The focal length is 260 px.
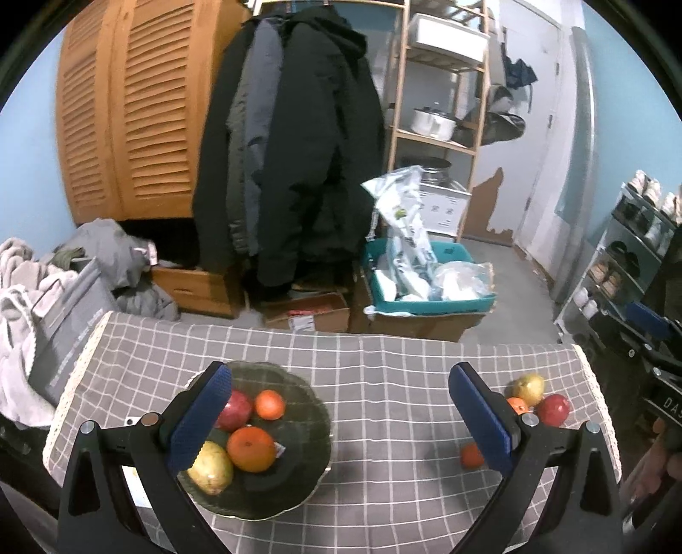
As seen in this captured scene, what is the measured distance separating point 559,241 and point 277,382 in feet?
6.295

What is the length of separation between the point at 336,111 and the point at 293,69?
15.0 cm

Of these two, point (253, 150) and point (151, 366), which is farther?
point (253, 150)

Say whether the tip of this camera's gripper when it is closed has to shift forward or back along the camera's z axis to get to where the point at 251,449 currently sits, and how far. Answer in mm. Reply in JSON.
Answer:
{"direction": "forward", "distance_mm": 137}

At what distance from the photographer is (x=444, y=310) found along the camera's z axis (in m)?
0.625

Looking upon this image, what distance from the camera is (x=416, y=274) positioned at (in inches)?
26.60

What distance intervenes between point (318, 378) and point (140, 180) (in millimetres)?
769

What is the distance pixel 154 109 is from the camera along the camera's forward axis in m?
0.452

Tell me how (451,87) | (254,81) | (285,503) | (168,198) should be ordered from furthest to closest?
1. (451,87)
2. (168,198)
3. (254,81)
4. (285,503)

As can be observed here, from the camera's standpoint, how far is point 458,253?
2.669 ft

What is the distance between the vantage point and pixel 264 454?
0.272m

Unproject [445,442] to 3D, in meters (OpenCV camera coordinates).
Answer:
(0.166, 0.243, 0.332)

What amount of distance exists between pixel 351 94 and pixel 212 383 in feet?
2.153

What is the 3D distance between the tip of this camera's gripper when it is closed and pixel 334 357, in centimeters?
31.6

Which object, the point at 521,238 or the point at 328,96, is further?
the point at 521,238

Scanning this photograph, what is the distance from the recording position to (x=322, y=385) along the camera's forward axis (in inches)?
15.86

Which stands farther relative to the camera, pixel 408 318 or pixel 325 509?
pixel 408 318

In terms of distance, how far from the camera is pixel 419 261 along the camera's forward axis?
2.128 ft

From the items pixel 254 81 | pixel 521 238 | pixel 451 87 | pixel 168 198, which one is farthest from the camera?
pixel 521 238

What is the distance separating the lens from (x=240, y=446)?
0.268 metres

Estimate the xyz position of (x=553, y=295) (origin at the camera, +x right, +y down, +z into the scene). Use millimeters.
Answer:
(1367, 48, 1257)

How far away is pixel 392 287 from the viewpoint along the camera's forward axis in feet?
2.236

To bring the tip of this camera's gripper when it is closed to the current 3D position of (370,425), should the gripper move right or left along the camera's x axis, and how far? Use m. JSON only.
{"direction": "right", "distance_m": 0.045}

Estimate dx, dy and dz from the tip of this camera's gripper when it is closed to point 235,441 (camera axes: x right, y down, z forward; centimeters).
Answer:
(-13.2, 16.1, 14.2)

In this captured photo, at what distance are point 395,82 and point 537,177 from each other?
4.464 ft

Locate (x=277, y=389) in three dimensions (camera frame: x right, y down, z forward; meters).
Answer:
(-0.097, 0.159, 0.381)

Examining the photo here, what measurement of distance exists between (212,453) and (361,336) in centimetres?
31.7
